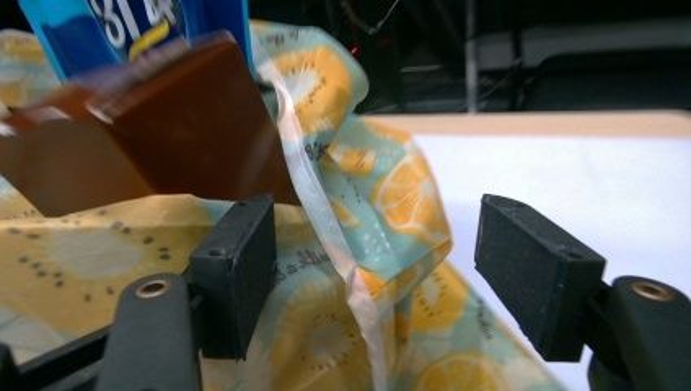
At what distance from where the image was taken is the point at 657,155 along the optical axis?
300 millimetres

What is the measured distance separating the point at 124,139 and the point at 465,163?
1.019ft

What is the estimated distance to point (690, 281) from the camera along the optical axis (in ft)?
0.686

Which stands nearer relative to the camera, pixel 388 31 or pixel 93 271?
pixel 93 271

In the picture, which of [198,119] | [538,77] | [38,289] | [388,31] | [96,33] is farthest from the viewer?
[388,31]

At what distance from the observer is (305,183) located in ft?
0.338

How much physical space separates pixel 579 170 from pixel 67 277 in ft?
1.158

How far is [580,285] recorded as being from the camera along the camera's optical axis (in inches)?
2.66

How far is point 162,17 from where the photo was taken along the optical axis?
15.7cm

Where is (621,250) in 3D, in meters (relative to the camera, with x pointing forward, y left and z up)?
(0.235, -0.186, -0.037)

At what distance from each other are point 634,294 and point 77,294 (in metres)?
0.116

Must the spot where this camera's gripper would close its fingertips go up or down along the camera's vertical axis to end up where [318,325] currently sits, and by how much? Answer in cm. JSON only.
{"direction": "down", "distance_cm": 4.0}

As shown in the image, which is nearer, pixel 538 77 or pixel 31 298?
pixel 31 298

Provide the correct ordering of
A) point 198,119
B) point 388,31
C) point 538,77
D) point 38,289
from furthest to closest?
point 388,31, point 538,77, point 198,119, point 38,289

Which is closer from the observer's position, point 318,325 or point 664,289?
point 664,289

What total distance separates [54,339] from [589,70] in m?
1.139

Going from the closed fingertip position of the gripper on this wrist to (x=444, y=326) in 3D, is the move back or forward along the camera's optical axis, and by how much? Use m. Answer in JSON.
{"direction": "forward", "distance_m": 0.088}

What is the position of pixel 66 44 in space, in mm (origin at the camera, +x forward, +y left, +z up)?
(185, 147, 79)

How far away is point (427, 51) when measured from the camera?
198.6 cm

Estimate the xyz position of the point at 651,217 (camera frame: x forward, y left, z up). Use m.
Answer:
(0.251, -0.218, -0.016)

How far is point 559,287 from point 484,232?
0.097ft

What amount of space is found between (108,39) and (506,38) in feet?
5.227

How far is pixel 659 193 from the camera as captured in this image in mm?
267

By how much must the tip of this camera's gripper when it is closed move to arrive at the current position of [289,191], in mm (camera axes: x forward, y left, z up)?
(19, 29, 8)

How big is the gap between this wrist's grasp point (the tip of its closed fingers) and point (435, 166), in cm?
25.9

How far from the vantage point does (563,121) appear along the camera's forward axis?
39.0 cm

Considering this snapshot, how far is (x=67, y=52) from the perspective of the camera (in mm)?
187
